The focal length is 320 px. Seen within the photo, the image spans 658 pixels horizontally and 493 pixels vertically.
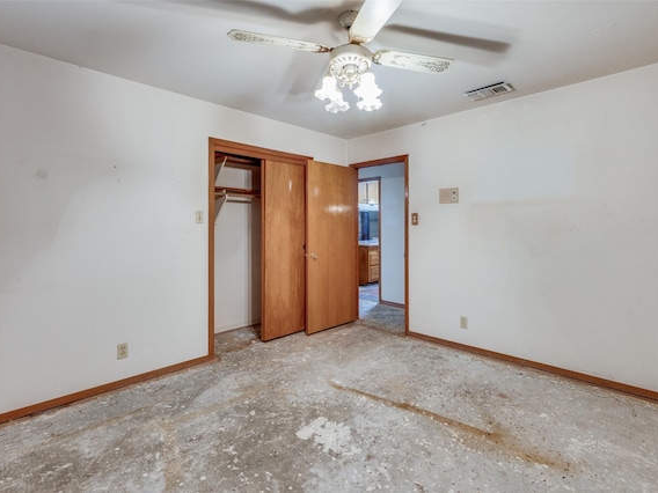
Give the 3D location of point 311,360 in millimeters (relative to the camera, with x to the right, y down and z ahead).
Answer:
(-160, 1045, 2979)

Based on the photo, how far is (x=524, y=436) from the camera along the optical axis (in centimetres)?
186

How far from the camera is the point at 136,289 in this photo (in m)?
2.59

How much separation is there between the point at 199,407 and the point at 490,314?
257 cm

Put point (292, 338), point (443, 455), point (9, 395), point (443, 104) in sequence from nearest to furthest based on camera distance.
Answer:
point (443, 455), point (9, 395), point (443, 104), point (292, 338)

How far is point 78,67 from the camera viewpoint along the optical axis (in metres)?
2.32

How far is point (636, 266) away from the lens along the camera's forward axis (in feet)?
7.51

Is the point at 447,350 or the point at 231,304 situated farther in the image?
the point at 231,304

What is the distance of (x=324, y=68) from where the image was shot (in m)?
2.28

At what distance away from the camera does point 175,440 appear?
6.20 ft

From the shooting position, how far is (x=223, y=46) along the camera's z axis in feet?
6.69

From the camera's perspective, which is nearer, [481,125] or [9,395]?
[9,395]

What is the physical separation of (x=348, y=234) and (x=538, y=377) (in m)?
2.41

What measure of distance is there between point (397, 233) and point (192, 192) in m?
3.23

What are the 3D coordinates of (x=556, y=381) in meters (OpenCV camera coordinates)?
(1.81, 1.07, 2.52)

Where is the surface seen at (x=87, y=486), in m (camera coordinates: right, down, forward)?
(-1.14, 1.13, 1.57)

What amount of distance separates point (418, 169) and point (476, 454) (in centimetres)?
266

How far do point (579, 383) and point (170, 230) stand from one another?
3.50 metres

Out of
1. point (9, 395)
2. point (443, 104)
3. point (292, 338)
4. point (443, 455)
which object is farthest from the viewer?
point (292, 338)

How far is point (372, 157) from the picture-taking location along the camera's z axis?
12.9 feet

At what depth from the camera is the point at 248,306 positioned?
4.07 metres

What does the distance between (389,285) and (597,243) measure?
3.05 metres

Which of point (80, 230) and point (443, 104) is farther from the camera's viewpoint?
point (443, 104)
